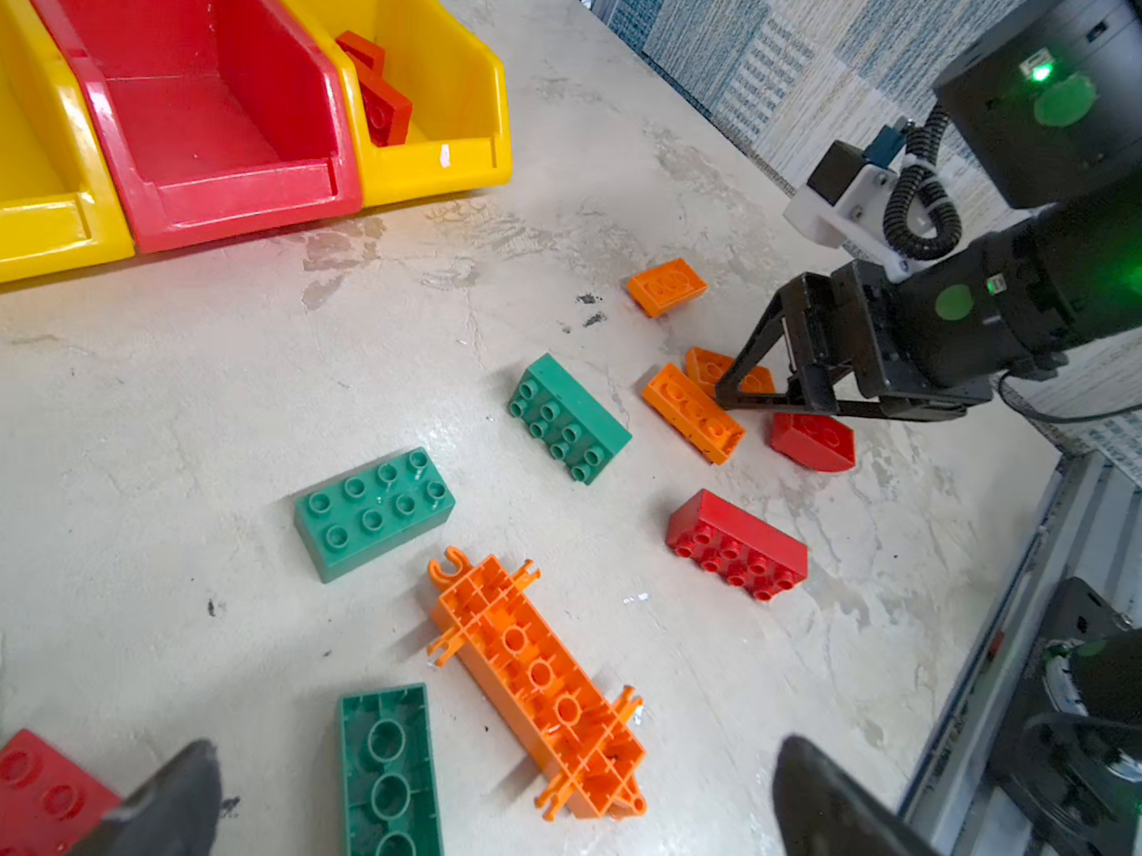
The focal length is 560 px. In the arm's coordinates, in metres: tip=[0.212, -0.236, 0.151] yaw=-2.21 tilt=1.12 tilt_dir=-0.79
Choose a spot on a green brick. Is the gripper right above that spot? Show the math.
Green brick: pixel (390, 790)
Spot straight below the gripper: (379, 823)
Offset right in the picture ≈ 0.002 m
Offset up in the picture ≈ 0.009 m
Picture right, in the arm's axes = (cos(yaw), sin(yaw)) = (cos(-2.21), sin(-2.21)) = (-0.597, -0.803)
Picture up, in the arm's axes = (-sin(yaw), cos(yaw)) = (0.803, -0.597)
Move = offset right × picture right + offset up × picture up = 0.002 × (-0.597, -0.803) + 0.009 × (0.803, -0.597) = (0.006, -0.007) m
Goal = tip + move = (0.212, -0.236) + (0.006, -0.007) = (0.218, -0.243) m
Distance to move = √(0.006² + (-0.007)²) = 0.009 m
Lined up (within 0.02 m)? 0.009 < 0.02, so yes
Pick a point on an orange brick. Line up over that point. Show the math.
Orange brick: pixel (674, 397)
Spot straight below the gripper: (379, 823)
Offset right in the picture ≈ 0.161 m
Offset up in the picture ≈ 0.214 m
Picture right, in the arm's axes = (cos(yaw), sin(yaw)) = (cos(-2.21), sin(-2.21)) = (-0.597, -0.803)
Picture up, in the arm's axes = (-sin(yaw), cos(yaw)) = (0.803, -0.597)
Move = offset right × picture right + offset up × picture up = 0.161 × (-0.597, -0.803) + 0.214 × (0.803, -0.597) = (0.076, -0.257) m
Goal = tip + move = (0.212, -0.236) + (0.076, -0.257) = (0.288, -0.493) m
Distance to move = √(0.076² + (-0.257)²) = 0.268 m
Lined up before the move (within 0.02 m)? 0.268 ≥ 0.02, so no
